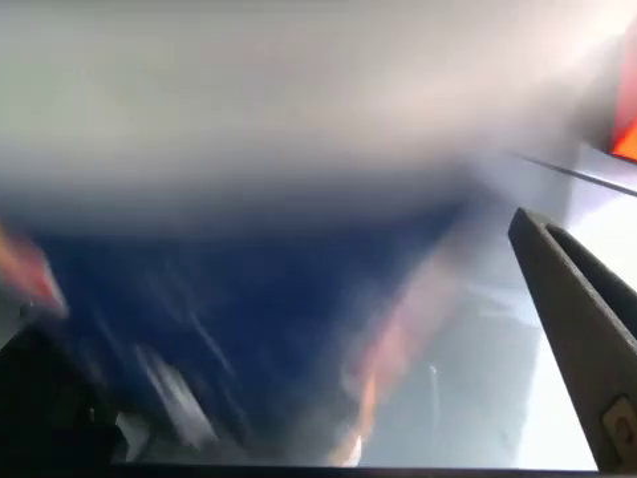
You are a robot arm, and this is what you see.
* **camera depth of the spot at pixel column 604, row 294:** 94 millimetres
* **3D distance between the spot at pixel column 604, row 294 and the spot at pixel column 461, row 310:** 161 millimetres
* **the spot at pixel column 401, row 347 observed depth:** 235 millimetres
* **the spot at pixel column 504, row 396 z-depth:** 221 millimetres
